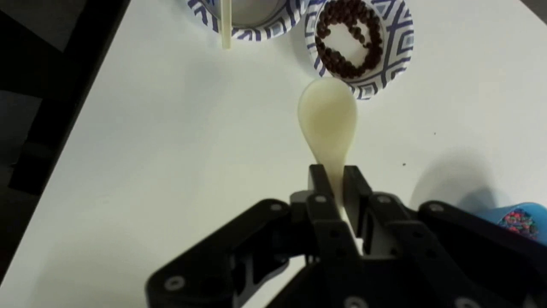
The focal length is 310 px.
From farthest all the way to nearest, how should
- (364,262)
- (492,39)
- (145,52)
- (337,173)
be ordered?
(492,39)
(145,52)
(337,173)
(364,262)

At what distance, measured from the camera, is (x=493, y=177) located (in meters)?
0.525

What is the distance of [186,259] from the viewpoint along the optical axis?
3.63 inches

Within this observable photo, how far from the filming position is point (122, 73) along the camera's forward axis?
320 mm

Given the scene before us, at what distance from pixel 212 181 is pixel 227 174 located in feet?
0.066

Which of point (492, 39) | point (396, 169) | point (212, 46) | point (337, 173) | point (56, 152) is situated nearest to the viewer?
point (337, 173)

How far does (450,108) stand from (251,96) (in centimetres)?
31.3

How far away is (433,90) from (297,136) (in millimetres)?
227

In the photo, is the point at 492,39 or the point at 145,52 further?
the point at 492,39

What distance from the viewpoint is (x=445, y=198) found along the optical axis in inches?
19.40

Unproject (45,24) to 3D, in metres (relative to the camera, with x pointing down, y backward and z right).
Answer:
(-0.378, -0.907, -0.667)

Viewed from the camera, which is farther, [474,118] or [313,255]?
[474,118]

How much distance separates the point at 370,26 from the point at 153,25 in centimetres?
26.2

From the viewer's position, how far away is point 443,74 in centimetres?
46.5

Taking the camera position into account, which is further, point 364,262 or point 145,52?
point 145,52

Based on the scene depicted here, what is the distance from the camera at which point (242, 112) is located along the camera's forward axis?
1.202 ft

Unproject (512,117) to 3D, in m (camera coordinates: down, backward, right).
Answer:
(-0.064, -0.527, 0.397)

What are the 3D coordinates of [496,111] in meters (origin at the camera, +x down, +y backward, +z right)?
(-0.073, -0.512, 0.360)

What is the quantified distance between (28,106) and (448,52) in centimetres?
107.8

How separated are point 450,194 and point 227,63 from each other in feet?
1.296

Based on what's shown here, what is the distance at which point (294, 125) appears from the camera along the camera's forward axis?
0.391 metres

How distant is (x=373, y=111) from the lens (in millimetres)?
429

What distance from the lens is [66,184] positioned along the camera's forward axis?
0.313m
